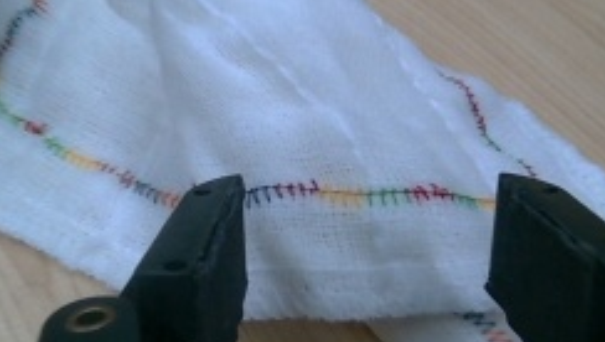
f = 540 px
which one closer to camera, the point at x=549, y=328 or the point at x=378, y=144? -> point at x=549, y=328
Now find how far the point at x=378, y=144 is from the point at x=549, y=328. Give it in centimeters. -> 7.0
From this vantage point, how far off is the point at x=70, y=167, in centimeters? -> 16.8
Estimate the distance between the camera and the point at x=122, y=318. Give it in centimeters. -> 6.6
